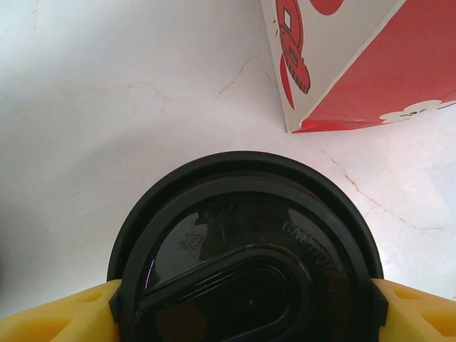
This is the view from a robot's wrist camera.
Where's the black lid relative to you, gripper frame, all three ways in millimetres? left 1 millimeter, up 15 millimeters, forward 1 millimeter
